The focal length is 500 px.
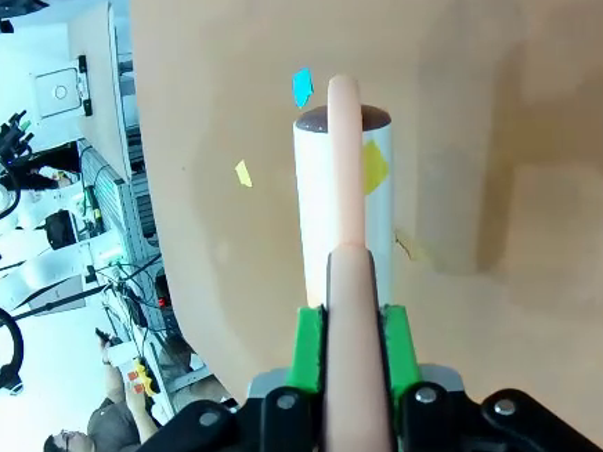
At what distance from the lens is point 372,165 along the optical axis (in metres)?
0.181

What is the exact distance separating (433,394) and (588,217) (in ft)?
0.412

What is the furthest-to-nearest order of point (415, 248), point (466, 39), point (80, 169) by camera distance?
point (80, 169) → point (415, 248) → point (466, 39)

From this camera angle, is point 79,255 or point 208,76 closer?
point 208,76

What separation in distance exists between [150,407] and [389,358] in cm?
215.6

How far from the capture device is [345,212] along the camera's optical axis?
16.8 cm

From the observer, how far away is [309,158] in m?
0.181

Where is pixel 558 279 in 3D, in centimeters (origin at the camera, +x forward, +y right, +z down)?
(20.7, 11.6, 2.5)

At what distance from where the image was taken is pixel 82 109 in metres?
1.965

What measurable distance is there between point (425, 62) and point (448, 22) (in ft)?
0.087

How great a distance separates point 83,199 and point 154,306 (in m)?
0.898

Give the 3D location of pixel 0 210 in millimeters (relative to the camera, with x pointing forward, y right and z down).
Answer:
(1629, -1116, -56)

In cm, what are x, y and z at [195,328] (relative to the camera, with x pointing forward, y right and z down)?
(75.4, -16.5, 15.6)

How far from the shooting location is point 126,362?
203.6cm

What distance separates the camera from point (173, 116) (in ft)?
1.935

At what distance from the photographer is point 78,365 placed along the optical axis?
2996 mm

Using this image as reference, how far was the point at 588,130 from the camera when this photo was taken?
17.7cm

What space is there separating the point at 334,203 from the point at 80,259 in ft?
5.654

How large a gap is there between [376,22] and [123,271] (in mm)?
1645

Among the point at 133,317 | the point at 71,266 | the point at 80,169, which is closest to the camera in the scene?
the point at 71,266

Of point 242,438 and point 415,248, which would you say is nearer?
point 242,438

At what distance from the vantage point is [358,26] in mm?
277
